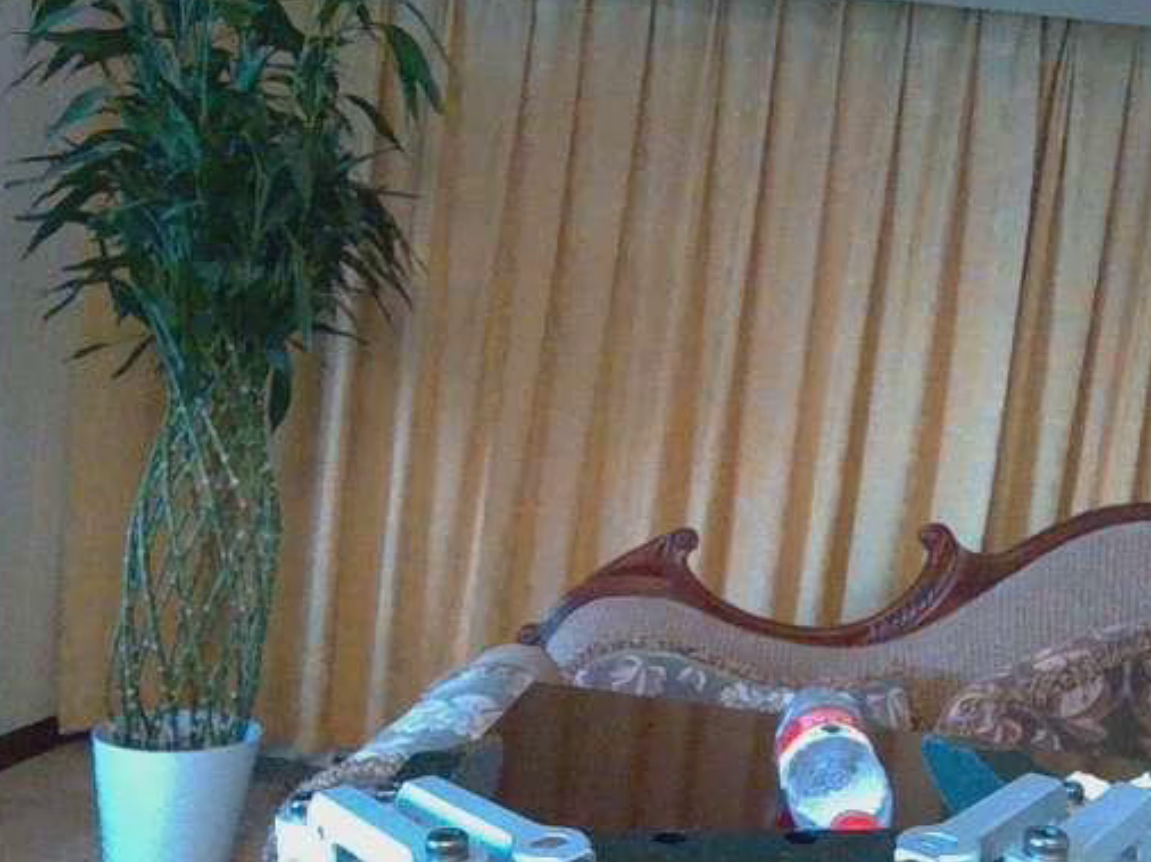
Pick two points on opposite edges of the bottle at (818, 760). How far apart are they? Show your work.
Real size ≈ 6.1 cm
Edge pixels: (779, 766), (874, 754)
Apparent size = √((874 - 779)² + (766 - 754)²) = 96 px
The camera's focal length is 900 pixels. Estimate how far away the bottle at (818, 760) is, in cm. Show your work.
Depth = focal length × real size / apparent size = 900 × 6.1 / 96 = 57.2 cm
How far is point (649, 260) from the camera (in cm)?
249.3
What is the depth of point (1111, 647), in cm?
174.6
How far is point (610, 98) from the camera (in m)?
2.464
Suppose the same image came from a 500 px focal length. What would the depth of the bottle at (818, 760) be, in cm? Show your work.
Depth = focal length × real size / apparent size = 500 × 6.1 / 96 = 31.8 cm
